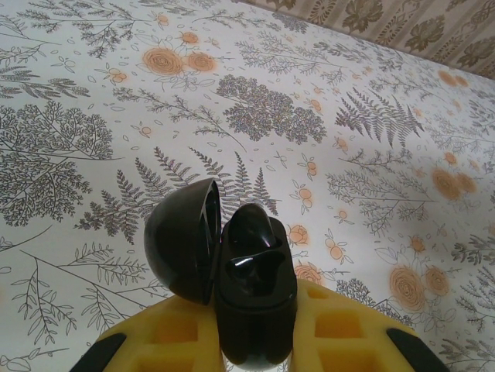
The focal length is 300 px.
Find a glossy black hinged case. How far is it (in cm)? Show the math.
Location: (243, 261)
Edge pixels: (197, 302), (283, 227)
Apparent size = √((283 - 197)² + (302 - 227)²) = 114 px
Physical size ≈ 3.2 cm
Depth = focal length × physical size / apparent size = 300 × 3.2 / 114 = 8.4 cm
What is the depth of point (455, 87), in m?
0.53
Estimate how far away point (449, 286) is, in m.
0.30
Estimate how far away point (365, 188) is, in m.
0.33
